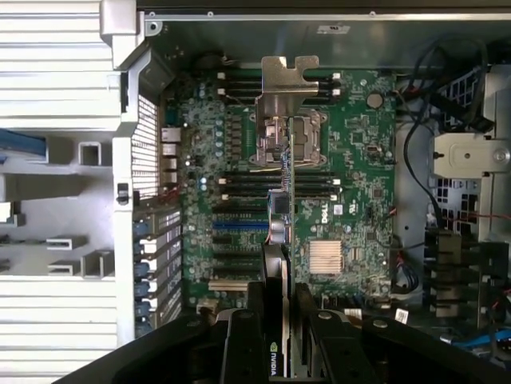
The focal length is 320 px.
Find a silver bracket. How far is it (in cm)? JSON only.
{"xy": [464, 155], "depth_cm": 33.6}
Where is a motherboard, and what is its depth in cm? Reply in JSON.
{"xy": [343, 126], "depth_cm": 41.5}
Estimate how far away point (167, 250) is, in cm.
36.4
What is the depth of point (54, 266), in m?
0.425
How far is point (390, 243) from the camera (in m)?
0.424
